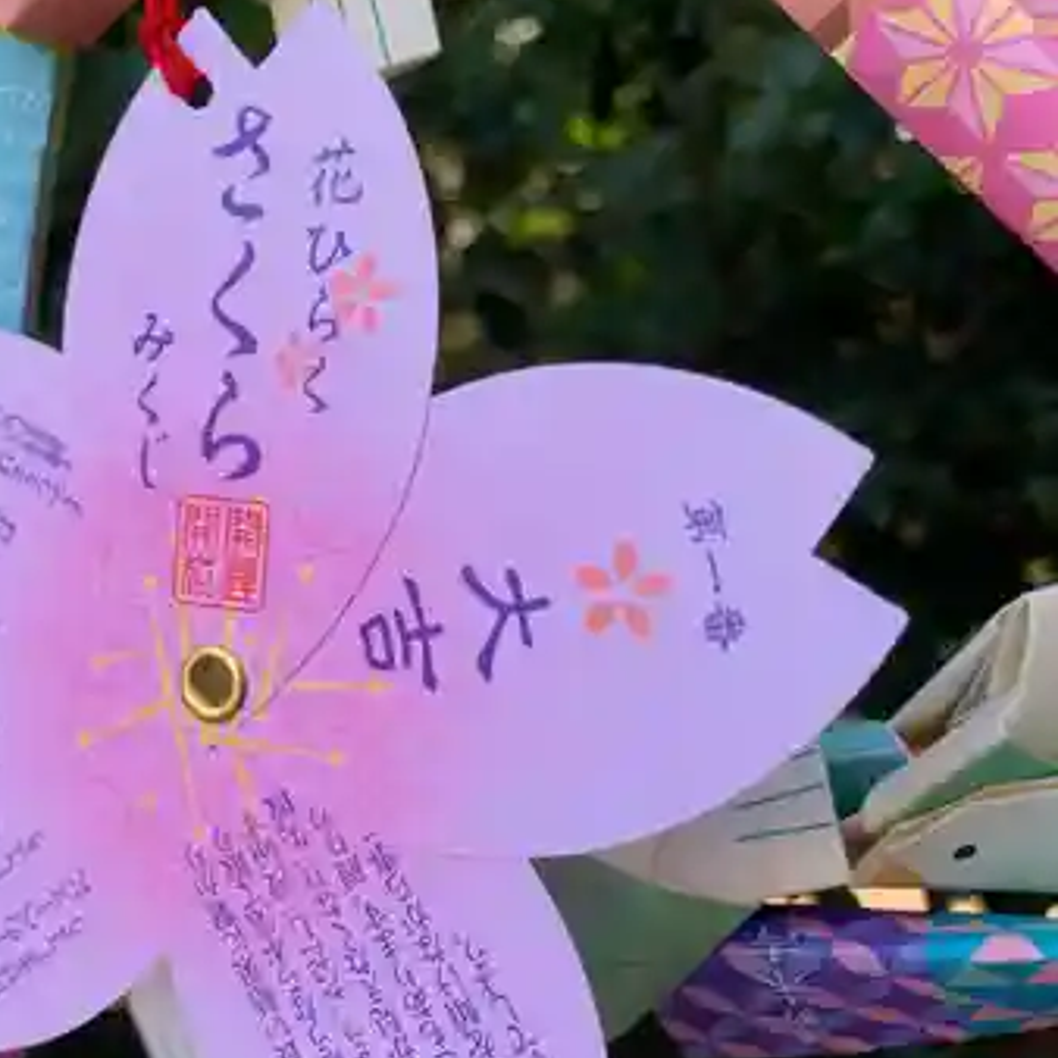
(1) Distance between the spot at (1018, 511) and the flower petal shape seen at (261, 327) please
Give it in cm. Just the number.
Solution: 13.2
(2) Find the distance between the flower petal shape seen at (261, 327) and the camera. Give it in cm. Just the number.
Solution: 30.8
(3) How far into the scene is the spot at (126, 940), counting from the camera? Give it in cm. Just the number.
Solution: 32.9
(4) Tell me how far into the scene the spot at (530, 402) sits, measured from the camera. Give it in cm. Just the number.
Solution: 29.4
(5) I'd like the distance from the camera to the spot at (311, 1053). Give it in cm. Just the number.
Solution: 31.5
(6) Quick check: how far is the spot at (311, 1053) from the spot at (126, 940)? Give it in cm. Just the number.
Solution: 2.4
(7) Can you tell how far the spot at (1018, 511) is from the camera? Give it in cm. Just the number.
Solution: 40.3
